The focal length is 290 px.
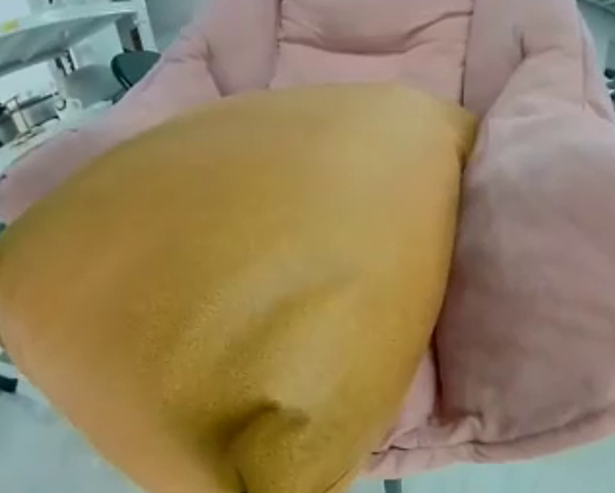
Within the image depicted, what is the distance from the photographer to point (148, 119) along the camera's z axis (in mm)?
400

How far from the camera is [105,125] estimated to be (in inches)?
14.37

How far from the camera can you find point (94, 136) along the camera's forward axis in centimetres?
33.8

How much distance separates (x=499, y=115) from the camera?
10.46 inches

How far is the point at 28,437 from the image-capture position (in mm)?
480

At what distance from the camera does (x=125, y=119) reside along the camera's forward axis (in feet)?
1.262

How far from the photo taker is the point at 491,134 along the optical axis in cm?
23.8

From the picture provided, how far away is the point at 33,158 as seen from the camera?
285 mm

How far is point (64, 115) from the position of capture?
3.221 ft
